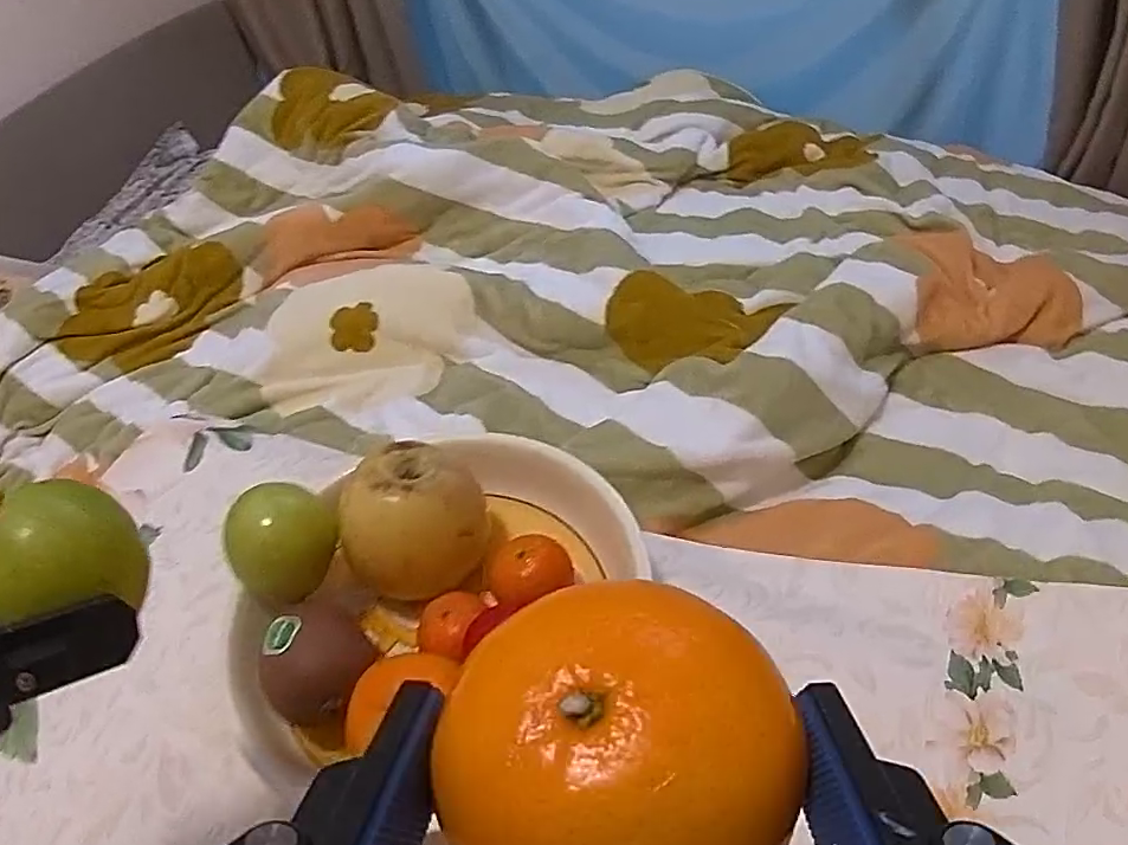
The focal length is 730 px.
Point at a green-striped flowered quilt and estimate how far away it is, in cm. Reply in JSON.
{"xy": [732, 300], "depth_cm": 76.7}
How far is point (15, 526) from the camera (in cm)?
14.1
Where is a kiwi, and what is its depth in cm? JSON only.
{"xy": [314, 660], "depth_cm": 27.7}
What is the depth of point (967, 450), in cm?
61.0
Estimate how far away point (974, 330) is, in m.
0.686
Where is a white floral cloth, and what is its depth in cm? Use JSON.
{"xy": [1025, 691], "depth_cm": 27.5}
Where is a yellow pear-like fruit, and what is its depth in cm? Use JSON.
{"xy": [411, 516], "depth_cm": 30.2}
